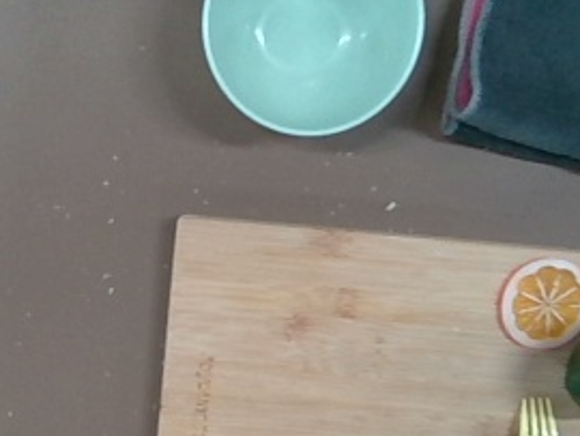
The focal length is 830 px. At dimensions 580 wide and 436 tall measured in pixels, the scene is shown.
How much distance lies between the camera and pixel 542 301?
0.538 metres

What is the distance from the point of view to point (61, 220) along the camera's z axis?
0.514 m

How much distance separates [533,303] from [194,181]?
8.78 inches

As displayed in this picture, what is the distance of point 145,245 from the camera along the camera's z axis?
52.3 cm

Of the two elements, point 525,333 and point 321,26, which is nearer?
point 321,26

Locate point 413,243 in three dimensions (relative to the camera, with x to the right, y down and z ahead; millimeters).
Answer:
(74, 17, 529)

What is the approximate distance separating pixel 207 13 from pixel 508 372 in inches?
11.42

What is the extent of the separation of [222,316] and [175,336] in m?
0.032

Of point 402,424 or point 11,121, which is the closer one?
point 11,121

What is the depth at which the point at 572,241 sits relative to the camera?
1.823ft

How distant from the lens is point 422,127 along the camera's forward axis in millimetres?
536

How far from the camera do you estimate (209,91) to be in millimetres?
517

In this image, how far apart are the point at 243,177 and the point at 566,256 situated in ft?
0.669

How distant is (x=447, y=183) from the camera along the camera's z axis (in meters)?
0.541

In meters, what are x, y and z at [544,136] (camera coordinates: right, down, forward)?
(0.144, -0.046, 0.509)

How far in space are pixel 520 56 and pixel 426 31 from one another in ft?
0.186

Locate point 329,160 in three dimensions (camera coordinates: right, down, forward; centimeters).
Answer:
(2.3, -3.5, 53.1)

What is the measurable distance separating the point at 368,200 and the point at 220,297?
11.1cm

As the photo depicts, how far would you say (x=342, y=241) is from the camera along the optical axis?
20.62 inches

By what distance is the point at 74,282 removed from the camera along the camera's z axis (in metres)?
0.520
